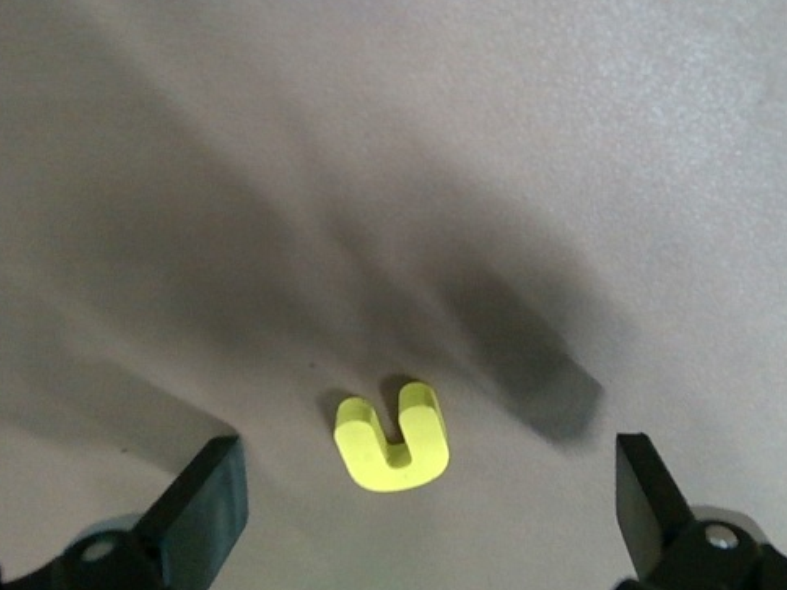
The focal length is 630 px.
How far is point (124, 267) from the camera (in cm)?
12.1
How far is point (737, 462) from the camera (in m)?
0.165
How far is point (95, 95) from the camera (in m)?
0.107
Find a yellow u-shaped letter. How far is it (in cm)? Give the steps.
Pixel: (381, 467)
Opposite edges: (339, 453), (444, 427)
Apparent size = √((444 − 339)² + (453 − 427)²) = 108 px
Actual size ≈ 2.4 cm
Distance from the camera = focal length × actual size / apparent size = 630 × 2.4 / 108 = 14.0 cm
